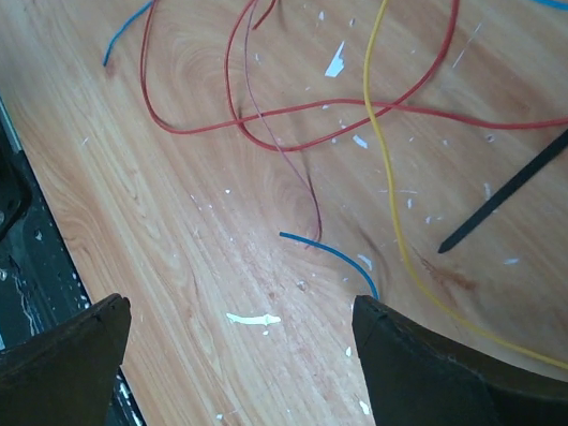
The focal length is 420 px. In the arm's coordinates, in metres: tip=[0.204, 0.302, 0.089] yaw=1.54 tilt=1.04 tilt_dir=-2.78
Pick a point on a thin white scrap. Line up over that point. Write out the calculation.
Thin white scrap: pixel (337, 64)
Spot straight below the gripper: (309, 295)
Offset right in the image ≈ 0.018 m
Offset up in the image ≈ 0.114 m
Image right, in the arm's axes = (cos(yaw), sin(yaw)) = (cos(1.54), sin(1.54)) = (0.031, 1.000)
Image up, in the arm's axes = (-sin(yaw), cos(yaw)) = (-1.000, 0.031)
Move = offset right × image right + offset up × image up = 0.018 × (0.031, 1.000) + 0.114 × (-1.000, 0.031) = (-0.113, 0.022) m
New position = tip + move = (0.204, 0.302) + (-0.113, 0.022) = (0.091, 0.324) m
Distance to move = √((-0.113)² + 0.022²) = 0.115 m
Lined up already (within 0.02 m)? 0.115 ≥ 0.02, so no
